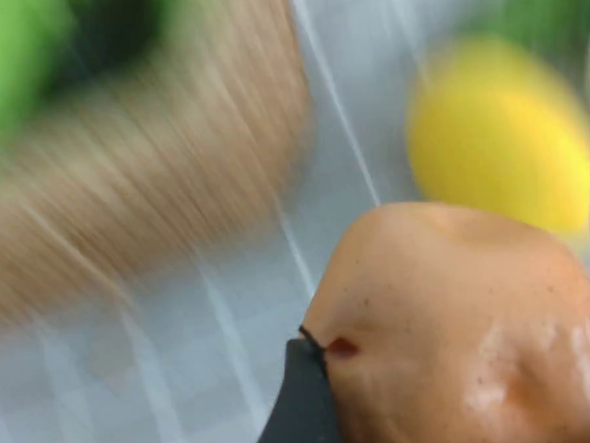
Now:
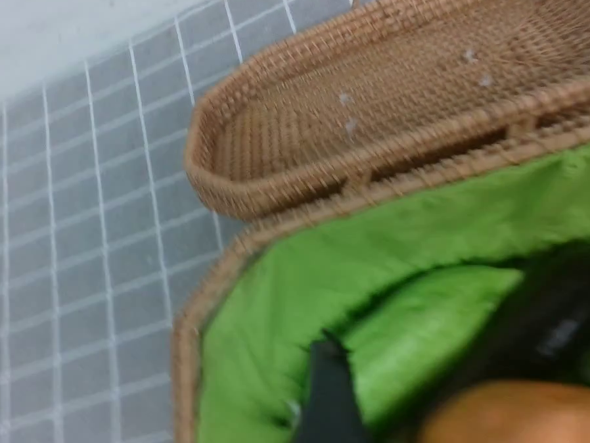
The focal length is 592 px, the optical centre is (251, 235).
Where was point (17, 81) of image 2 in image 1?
out of view
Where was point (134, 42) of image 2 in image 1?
out of view
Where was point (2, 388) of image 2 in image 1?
out of view
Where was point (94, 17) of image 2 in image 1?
out of view
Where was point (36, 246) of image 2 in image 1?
out of view
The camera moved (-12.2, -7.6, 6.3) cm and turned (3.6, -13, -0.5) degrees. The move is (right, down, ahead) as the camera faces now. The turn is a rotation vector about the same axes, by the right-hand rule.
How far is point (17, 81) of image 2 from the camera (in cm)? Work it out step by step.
In image 1: out of view, so can't triangulate
Depth: about 61.3 cm
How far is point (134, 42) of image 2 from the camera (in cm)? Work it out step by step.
In image 1: out of view, so can't triangulate
Depth: about 55.9 cm
